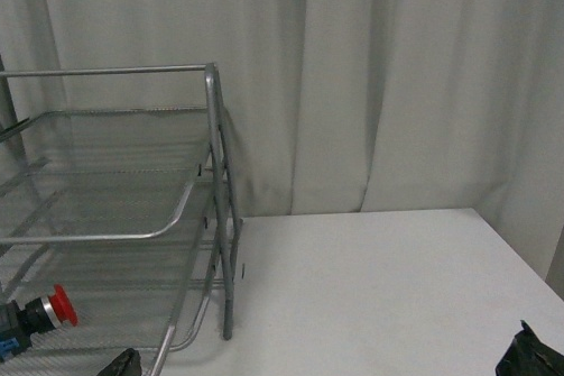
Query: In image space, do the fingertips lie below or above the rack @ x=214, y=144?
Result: Below.
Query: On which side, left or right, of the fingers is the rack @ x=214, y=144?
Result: Left.
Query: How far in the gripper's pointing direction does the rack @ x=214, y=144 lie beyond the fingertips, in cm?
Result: Around 40.6 cm.
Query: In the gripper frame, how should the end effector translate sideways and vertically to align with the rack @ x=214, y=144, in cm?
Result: 7.0 cm left and 7.5 cm down.
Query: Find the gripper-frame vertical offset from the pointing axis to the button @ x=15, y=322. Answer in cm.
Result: 15.3 cm down.
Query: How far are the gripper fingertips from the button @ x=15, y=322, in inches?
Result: Around 12.7 in.
